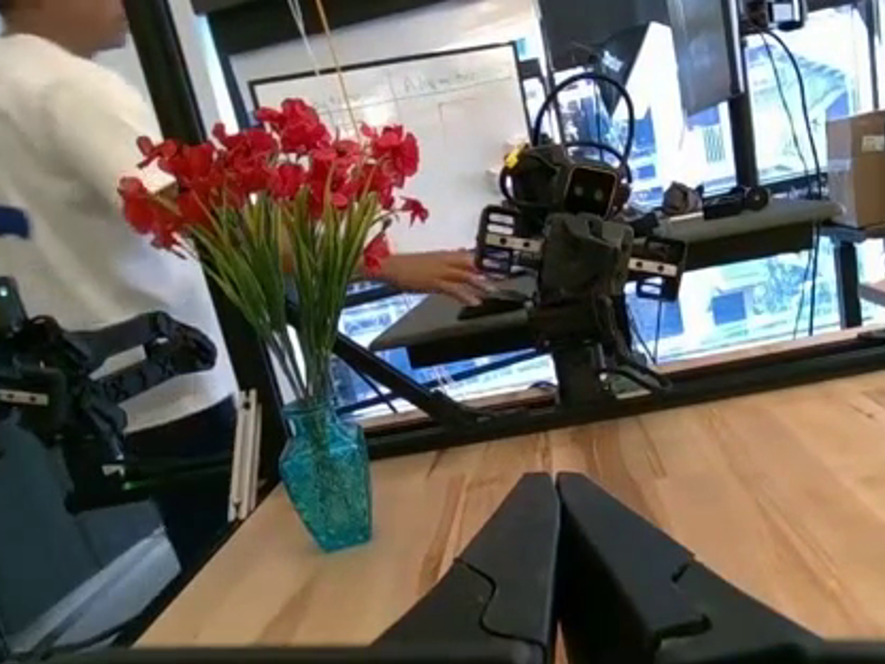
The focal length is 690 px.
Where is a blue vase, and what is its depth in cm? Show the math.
Location: (324, 460)
Edges: (319, 405), (332, 549)
Size in pixels = sqrt((332 - 319)^2 + (549 - 405)^2) = 145 px
Real size: about 12.2 cm
Depth = focal length * real size / size in pixels = 690 * 12.2 / 145 = 58.1 cm
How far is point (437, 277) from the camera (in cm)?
103.4
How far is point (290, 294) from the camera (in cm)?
53.2
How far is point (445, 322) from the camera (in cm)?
121.2
